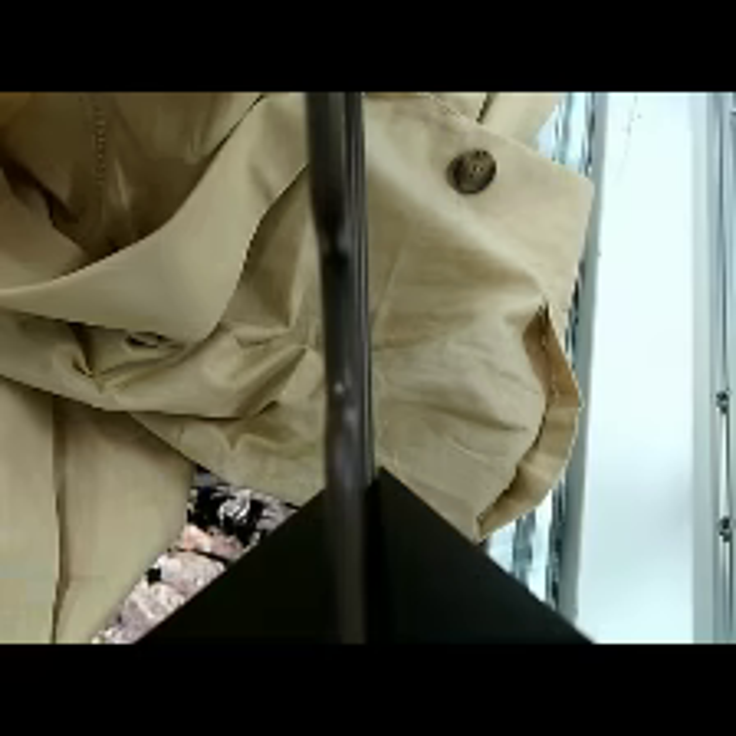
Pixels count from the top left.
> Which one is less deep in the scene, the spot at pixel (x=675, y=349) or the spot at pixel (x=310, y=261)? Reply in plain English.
Comparing the spot at pixel (x=675, y=349) with the spot at pixel (x=310, y=261), the nearer to the camera is the spot at pixel (x=310, y=261).
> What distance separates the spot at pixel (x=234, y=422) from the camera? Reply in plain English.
Along the camera's viewing axis, the spot at pixel (x=234, y=422) is 0.218 m out.
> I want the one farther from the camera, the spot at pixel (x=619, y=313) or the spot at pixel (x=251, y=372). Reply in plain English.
Comparing the spot at pixel (x=619, y=313) with the spot at pixel (x=251, y=372), the object at greater depth is the spot at pixel (x=619, y=313).
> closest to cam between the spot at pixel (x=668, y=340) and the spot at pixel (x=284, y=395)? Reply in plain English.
Of the spot at pixel (x=668, y=340) and the spot at pixel (x=284, y=395), the shallower in depth is the spot at pixel (x=284, y=395).
